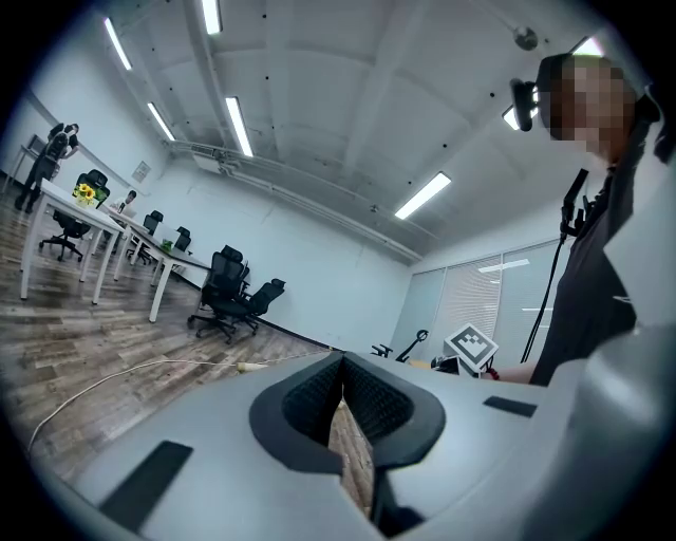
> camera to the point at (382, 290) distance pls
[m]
I'd say 3.764 metres.
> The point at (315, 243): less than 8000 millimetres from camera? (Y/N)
Y.
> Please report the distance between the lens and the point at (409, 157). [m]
Estimated at 2.396 metres.
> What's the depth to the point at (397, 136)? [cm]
I'd say 211.7 centimetres.
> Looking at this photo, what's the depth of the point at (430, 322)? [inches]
101.6 inches from the camera.
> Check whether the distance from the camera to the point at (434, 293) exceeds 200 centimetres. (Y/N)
Y.
